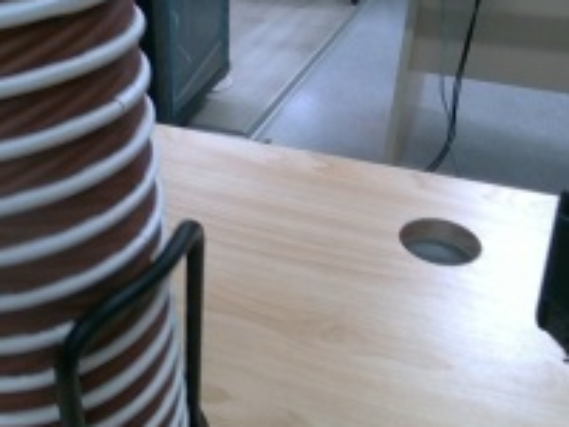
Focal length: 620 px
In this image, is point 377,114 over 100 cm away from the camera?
yep
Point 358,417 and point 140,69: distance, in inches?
About 7.9 in apart.
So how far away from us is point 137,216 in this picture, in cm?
16.3 cm or so.
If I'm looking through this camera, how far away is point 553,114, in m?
Around 2.121 m.
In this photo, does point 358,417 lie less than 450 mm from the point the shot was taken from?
yep
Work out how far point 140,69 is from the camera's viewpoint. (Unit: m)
I'd say 0.154 m.
